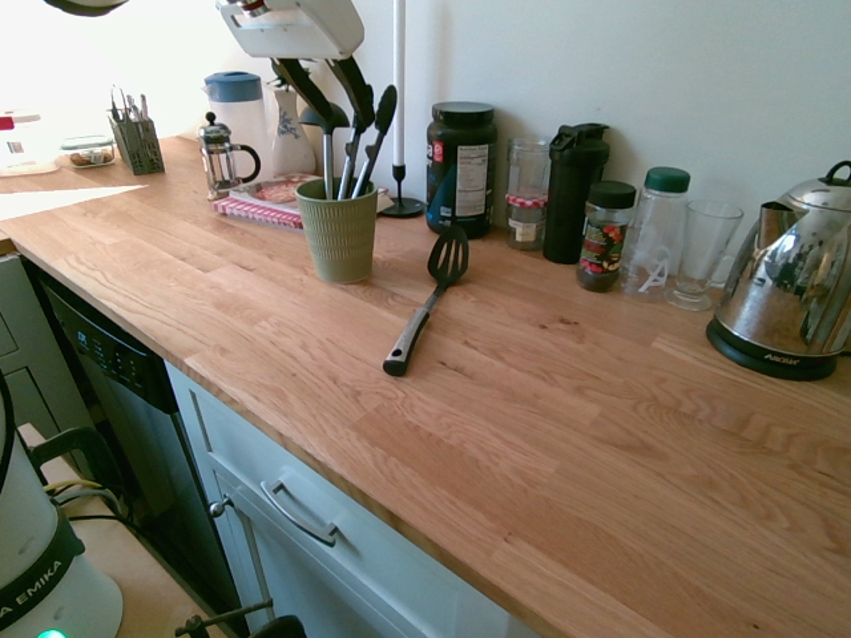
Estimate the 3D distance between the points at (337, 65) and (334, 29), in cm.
6.2
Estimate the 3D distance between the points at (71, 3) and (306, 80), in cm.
25.2
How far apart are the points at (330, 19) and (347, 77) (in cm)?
8.8
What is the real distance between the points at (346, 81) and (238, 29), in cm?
14.8
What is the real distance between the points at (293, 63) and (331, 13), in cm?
14.8
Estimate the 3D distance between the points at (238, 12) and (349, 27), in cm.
15.9
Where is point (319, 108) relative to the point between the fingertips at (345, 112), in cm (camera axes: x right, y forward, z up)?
-3.5, 1.3, 1.0
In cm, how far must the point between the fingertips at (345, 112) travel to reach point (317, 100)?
4.1
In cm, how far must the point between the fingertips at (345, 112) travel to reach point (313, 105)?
4.5
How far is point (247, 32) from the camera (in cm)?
60.2
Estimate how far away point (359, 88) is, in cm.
60.7
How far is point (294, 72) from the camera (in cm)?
63.4
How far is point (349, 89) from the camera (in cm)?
59.5
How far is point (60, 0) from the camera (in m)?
0.453
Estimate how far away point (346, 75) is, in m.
0.583
